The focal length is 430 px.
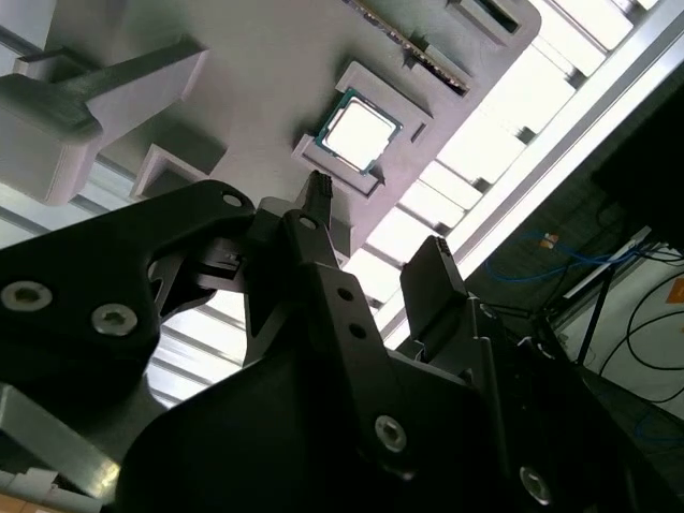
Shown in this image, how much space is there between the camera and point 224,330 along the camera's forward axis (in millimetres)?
353

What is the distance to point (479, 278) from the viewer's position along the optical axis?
136.8cm

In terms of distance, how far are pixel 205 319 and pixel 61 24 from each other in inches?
8.56

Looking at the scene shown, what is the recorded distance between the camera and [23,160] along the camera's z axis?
0.12m

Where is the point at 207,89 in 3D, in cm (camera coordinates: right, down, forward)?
(-7.7, -9.6, 24.2)

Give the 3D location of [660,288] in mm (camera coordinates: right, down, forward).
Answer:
(903, 90, 1190)

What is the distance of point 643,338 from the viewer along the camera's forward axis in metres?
1.30

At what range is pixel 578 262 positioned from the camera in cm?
131.3

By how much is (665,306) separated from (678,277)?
10.8 cm

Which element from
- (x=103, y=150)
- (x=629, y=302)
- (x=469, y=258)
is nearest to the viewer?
(x=103, y=150)

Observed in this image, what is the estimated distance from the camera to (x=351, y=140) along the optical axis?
0.24 m

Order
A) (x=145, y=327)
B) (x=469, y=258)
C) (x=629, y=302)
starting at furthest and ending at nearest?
(x=629, y=302) > (x=469, y=258) > (x=145, y=327)

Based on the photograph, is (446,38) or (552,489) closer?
(552,489)

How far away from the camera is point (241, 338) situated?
1.174 ft

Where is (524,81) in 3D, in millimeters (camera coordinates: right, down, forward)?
(106, -102, 243)

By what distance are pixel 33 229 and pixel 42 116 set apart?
0.770 feet

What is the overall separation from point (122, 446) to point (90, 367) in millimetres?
12

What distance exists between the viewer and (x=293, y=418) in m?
0.07

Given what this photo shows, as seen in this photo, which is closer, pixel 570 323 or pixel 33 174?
pixel 33 174

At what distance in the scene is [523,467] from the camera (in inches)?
2.73

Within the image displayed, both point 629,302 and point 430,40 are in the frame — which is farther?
point 629,302

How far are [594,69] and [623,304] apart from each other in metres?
1.22

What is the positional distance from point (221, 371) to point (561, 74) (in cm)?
34.2
